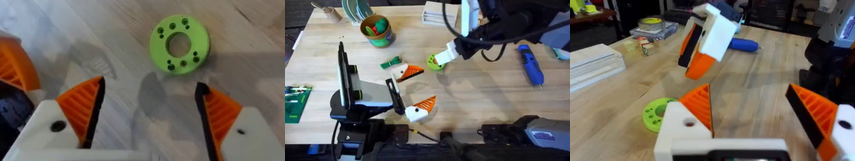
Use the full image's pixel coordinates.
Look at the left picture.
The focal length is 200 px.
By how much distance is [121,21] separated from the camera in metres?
0.34

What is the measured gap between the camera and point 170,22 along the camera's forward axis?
29.2cm

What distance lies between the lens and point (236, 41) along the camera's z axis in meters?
0.28

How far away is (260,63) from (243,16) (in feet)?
0.23

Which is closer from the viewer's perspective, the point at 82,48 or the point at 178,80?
the point at 178,80

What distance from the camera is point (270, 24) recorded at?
269 millimetres

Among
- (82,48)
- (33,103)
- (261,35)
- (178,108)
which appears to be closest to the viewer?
(261,35)

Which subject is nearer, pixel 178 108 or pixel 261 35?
pixel 261 35

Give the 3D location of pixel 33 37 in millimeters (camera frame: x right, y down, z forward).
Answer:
(-215, -84, 395)

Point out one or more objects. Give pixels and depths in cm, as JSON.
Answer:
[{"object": "disc", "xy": [179, 44], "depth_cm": 30.7}]

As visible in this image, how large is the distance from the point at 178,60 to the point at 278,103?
15.3cm

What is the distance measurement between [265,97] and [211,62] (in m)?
0.09

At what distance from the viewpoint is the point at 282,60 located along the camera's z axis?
26.9cm

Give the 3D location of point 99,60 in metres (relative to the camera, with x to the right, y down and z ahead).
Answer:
(-0.075, -0.035, 0.354)

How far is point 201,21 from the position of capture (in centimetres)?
29.6

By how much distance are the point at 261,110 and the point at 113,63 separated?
24.2 cm

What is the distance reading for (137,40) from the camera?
33.0cm

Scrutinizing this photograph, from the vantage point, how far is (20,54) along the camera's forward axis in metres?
0.19
